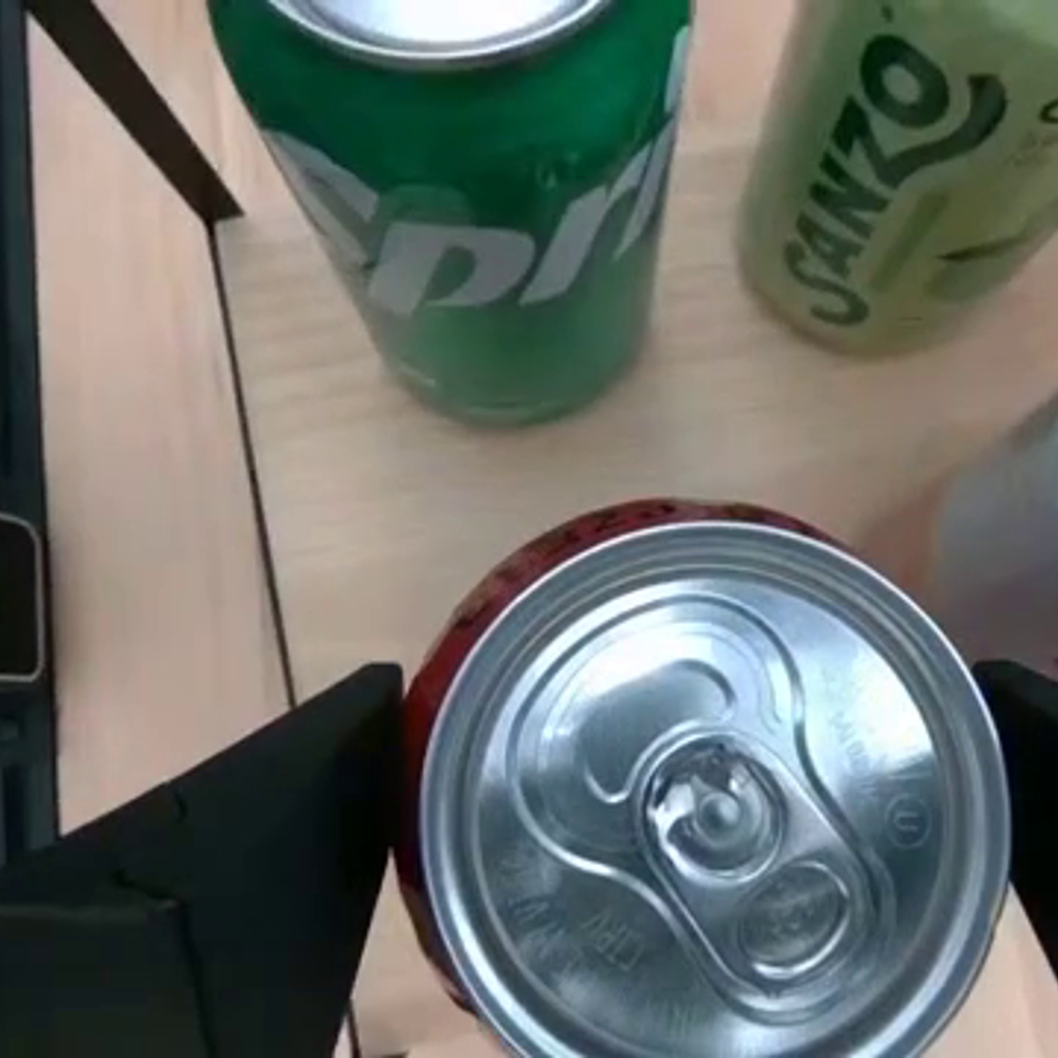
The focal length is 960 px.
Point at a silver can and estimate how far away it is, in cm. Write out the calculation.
Location: (718, 794)
Opposite edges: (421, 786), (1002, 779)
Size in pixels = sqrt((1002 - 421)^2 + (786 - 779)^2) = 581 px
Real size: about 5.2 cm
Distance from the camera = focal length * real size / size in pixels = 960 * 5.2 / 581 = 8.6 cm
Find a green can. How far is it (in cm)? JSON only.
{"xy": [462, 119], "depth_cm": 11.6}
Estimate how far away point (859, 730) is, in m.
0.09
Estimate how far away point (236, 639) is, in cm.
24.6
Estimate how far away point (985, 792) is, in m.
0.09
